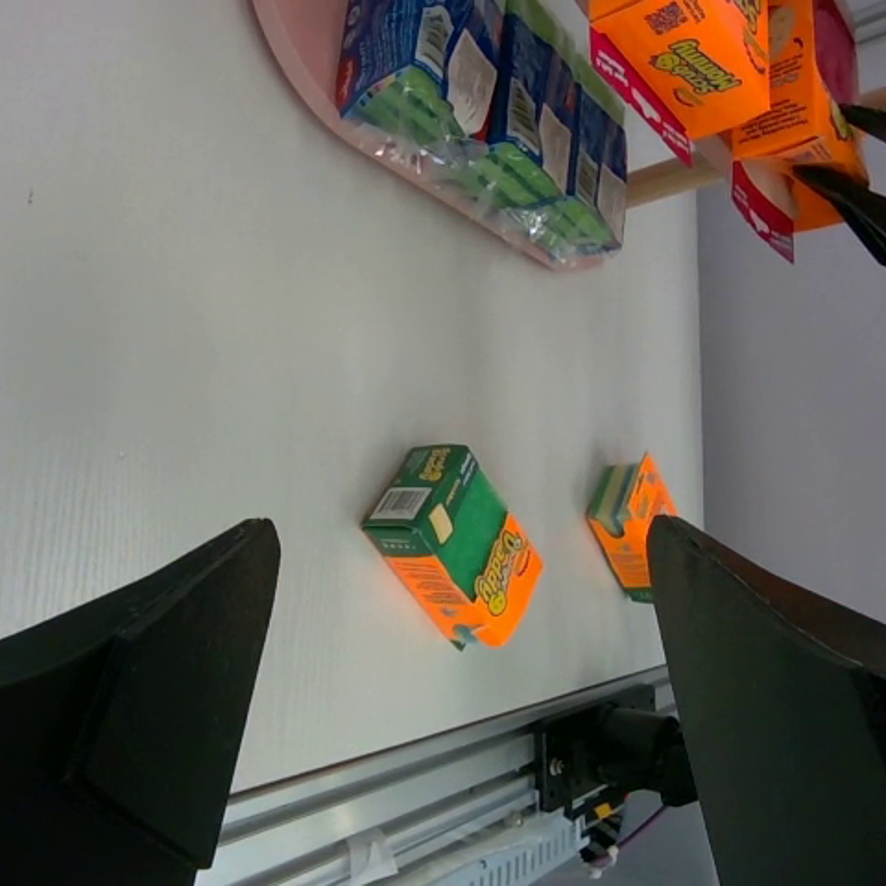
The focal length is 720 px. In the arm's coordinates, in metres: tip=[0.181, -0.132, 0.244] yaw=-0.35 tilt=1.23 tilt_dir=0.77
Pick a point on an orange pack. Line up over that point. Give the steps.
Orange pack: pixel (698, 50)
Spot straight below the gripper: (31, 542)
Error right in the image: about 0.158 m
Error up in the image: about 0.205 m
Image right, in the arm's axes = (cos(yaw), sin(yaw)) = (cos(-0.35), sin(-0.35)) = (0.939, -0.343)
Image up, in the arm's axes = (-sin(yaw), cos(yaw)) = (0.343, 0.939)
Move = error right * image right + error up * image up = 0.158 * (0.939, -0.343) + 0.205 * (0.343, 0.939) = (0.219, 0.138) m
Goal = tip + move = (0.181, -0.132) + (0.219, 0.138) = (0.400, 0.006) m
Distance to move = sqrt(0.219^2 + 0.138^2) = 0.259 m
Lined up before the move (within 0.02 m)? 0.259 >= 0.02, so no
